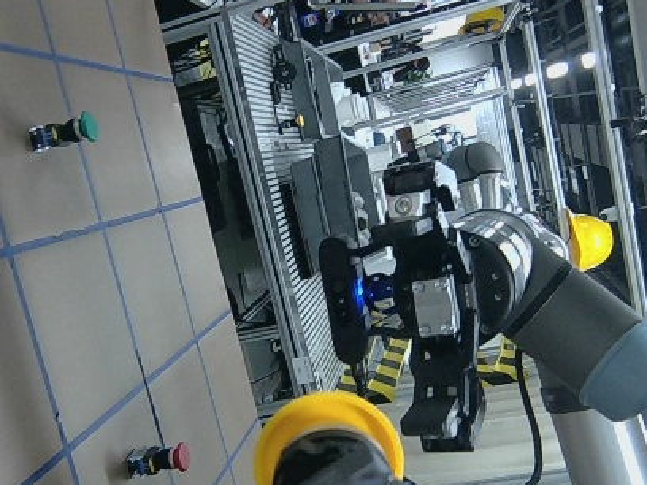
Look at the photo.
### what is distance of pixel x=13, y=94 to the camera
35.6 inches

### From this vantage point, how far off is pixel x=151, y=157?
51.2 inches

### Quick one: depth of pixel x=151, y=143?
51.7 inches

